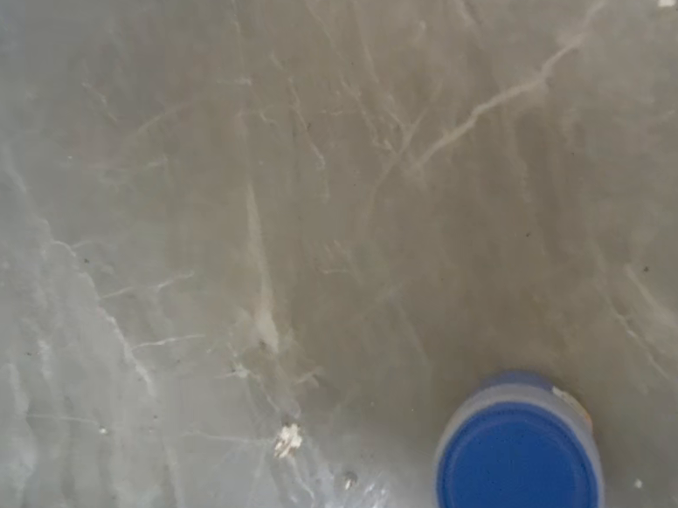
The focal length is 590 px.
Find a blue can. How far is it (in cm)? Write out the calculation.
Pixel: (518, 473)
Edge pixels: (435, 491), (597, 459)
Size in pixels = sqrt((597 - 435)^2 + (491 - 459)^2) = 165 px
Physical size ≈ 3.2 cm
Depth = focal length * physical size / size in pixels = 590 * 3.2 / 165 = 11.4 cm
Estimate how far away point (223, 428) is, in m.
0.167
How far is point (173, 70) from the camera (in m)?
0.177
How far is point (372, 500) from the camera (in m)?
0.156
